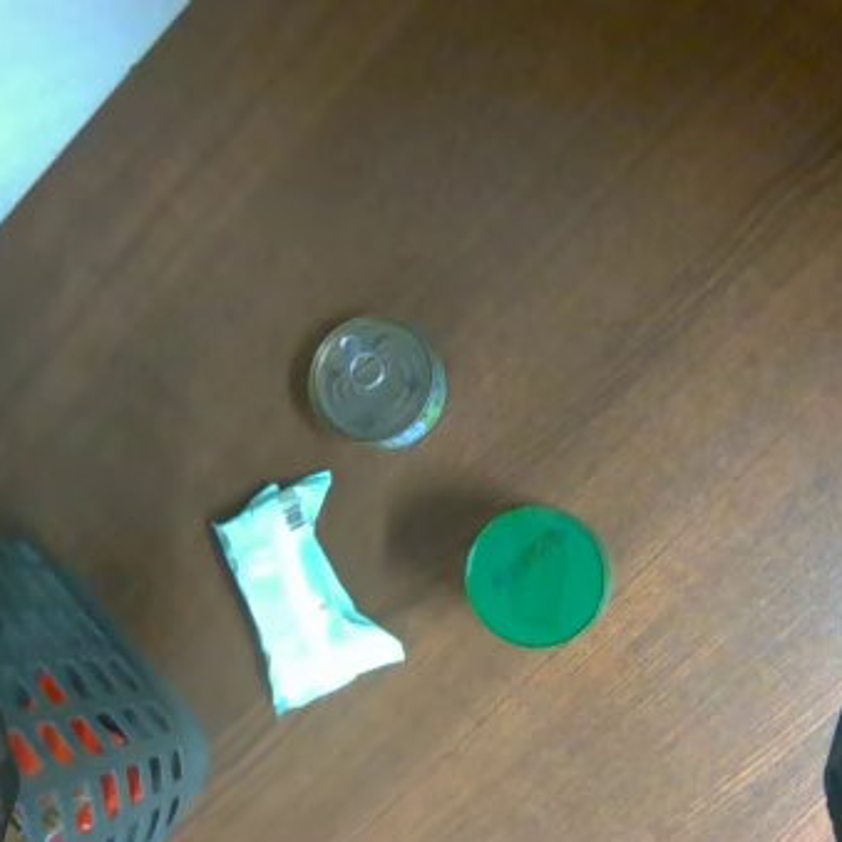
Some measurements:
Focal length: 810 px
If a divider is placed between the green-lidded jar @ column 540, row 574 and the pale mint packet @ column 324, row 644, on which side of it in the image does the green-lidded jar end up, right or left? Right
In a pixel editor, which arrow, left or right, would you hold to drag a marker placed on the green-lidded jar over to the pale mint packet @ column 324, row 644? Left
